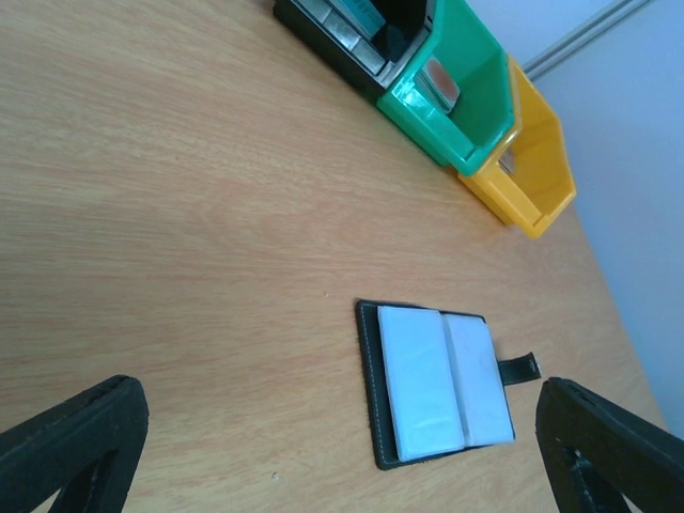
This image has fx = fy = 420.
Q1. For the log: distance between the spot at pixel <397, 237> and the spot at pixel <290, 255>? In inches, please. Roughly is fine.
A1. 4 in

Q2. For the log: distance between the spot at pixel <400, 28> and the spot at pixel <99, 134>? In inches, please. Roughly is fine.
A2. 13 in

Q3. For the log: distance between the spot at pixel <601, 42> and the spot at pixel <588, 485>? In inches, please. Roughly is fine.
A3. 34 in

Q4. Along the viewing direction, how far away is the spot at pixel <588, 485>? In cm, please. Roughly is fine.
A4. 8 cm

